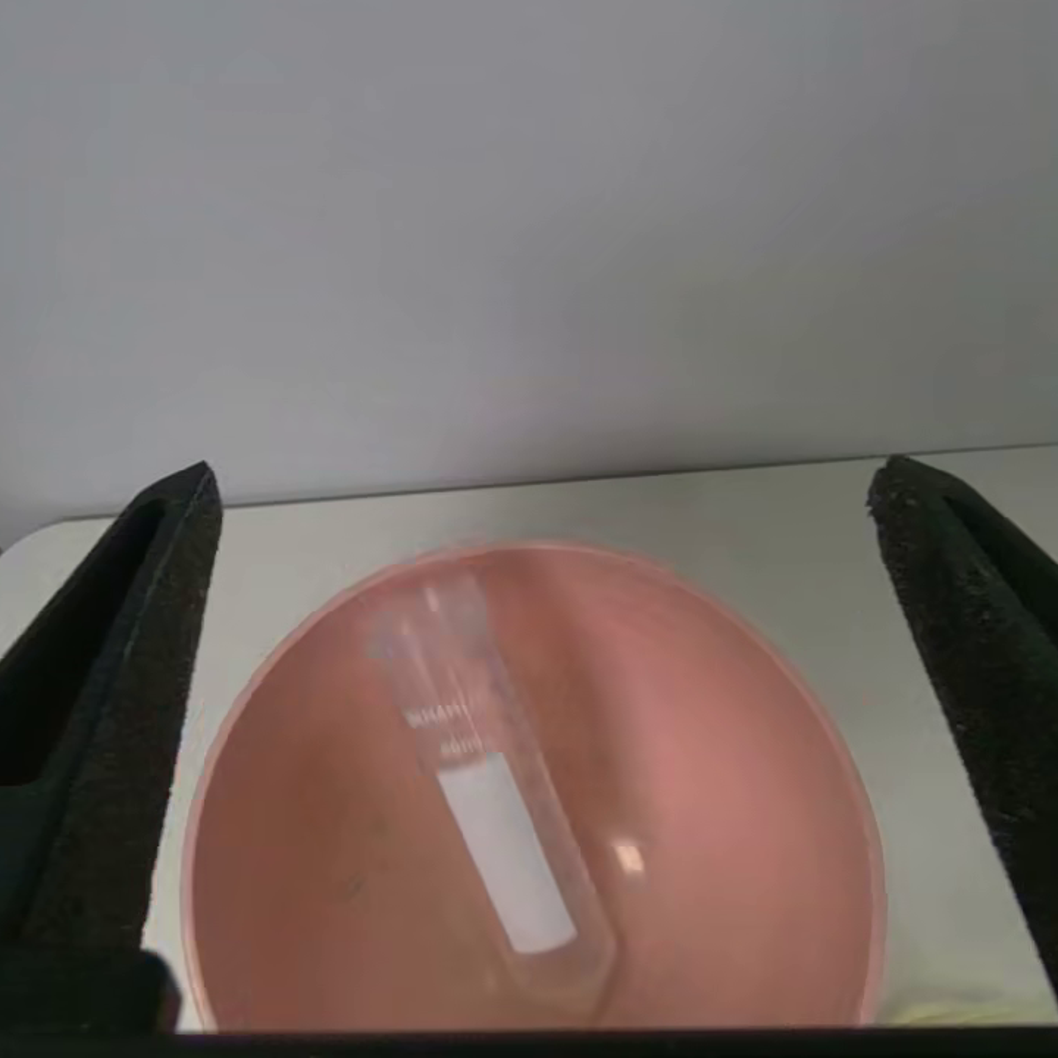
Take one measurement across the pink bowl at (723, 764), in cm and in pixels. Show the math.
Physical size ≈ 14.5 cm
Edge pixels: (200, 790), (860, 783)
Apparent size = sqrt((860 - 200)^2 + (790 - 783)^2) = 660 px
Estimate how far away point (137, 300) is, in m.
0.24
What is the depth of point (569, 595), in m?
0.25
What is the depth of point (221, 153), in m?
0.20
